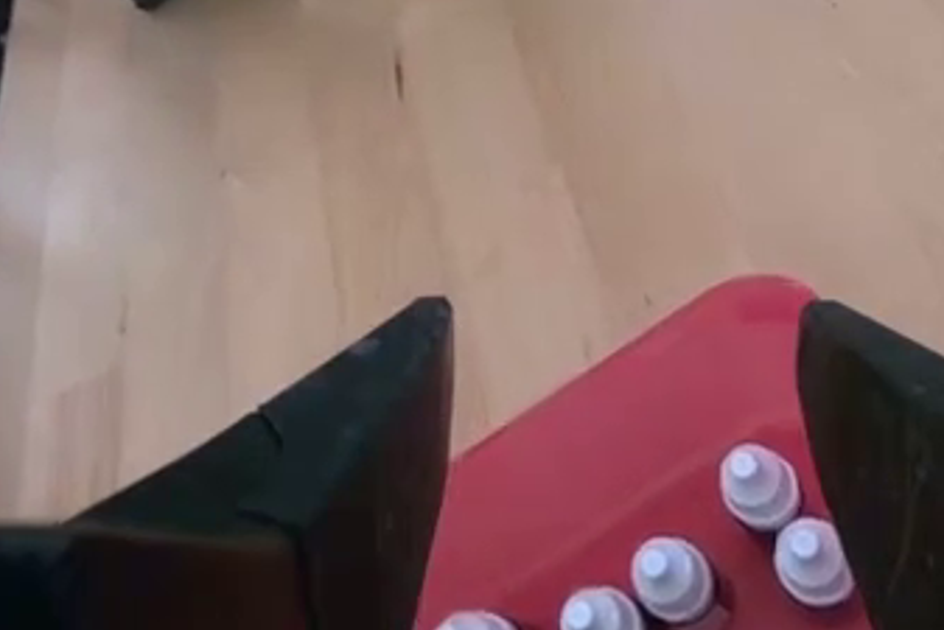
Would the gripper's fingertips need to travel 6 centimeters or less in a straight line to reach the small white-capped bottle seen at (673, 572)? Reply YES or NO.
NO
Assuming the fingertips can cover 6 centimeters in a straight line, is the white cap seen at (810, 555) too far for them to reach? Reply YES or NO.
YES
